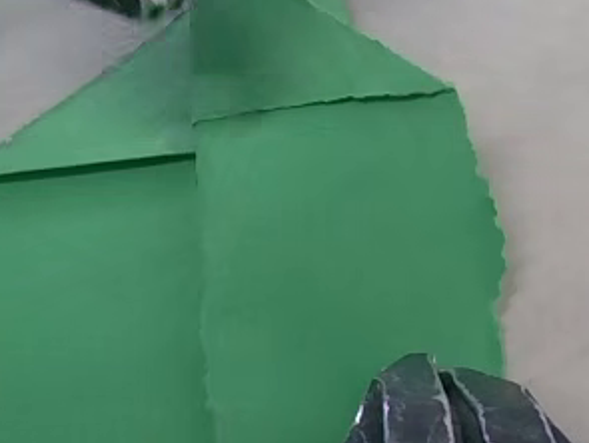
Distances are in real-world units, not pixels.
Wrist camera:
the spot at (90, 398) to the spot at (526, 160) straight line	8 cm
the spot at (498, 36) camera depth	14 cm
estimated depth of the spot at (90, 398)	11 cm
distance the spot at (498, 36) to the spot at (234, 342)	8 cm
the spot at (566, 284) distance from lens	11 cm
the spot at (4, 348) depth (from camera)	12 cm
the spot at (234, 342) distance from viewpoint	11 cm
